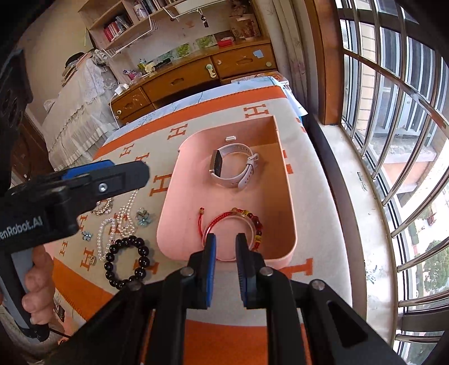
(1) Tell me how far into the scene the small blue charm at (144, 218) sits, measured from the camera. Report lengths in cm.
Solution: 23.0
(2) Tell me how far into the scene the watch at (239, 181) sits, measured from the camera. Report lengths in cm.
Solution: 20.2
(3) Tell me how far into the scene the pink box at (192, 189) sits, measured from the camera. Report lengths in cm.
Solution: 22.8
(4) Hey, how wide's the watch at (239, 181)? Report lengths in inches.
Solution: 2.2
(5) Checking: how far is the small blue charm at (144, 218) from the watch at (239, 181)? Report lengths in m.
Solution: 0.147
